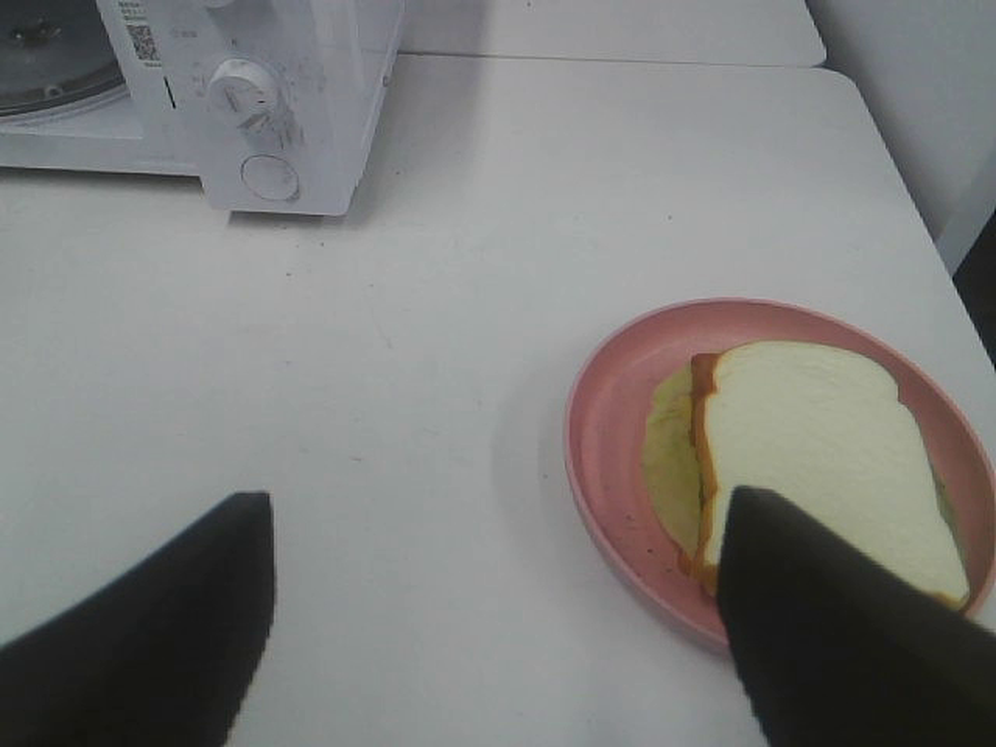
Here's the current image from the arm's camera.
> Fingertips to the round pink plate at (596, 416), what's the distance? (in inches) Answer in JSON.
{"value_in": 11.6}
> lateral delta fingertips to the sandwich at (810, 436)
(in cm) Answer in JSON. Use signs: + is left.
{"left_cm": -14.8}
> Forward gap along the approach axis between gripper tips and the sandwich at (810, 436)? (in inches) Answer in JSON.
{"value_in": 8.5}
